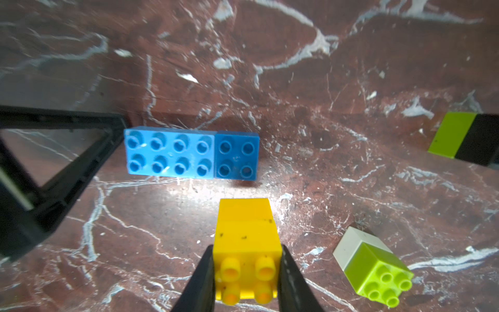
1. Estimate depth: the dark-blue brick at (236, 155). [centimetres] Round it.
13
2. So how far is the light-blue brick at (170, 153) from the dark-blue brick at (236, 155)? [centimetres] Round it.
5
3. Report the depth value at the light-blue brick at (170, 153). [centimetres] Round it.
13
4. Before I do anything, I need to know how wide the light-blue brick at (170, 153) is. [centimetres] Round it.
3
5. Check whether the width of the dark-blue brick at (236, 155) is under 1 cm. (Y/N)
N
6. Tell me how long the light-blue brick at (170, 153) is, end to end. [centimetres] Round it.
6
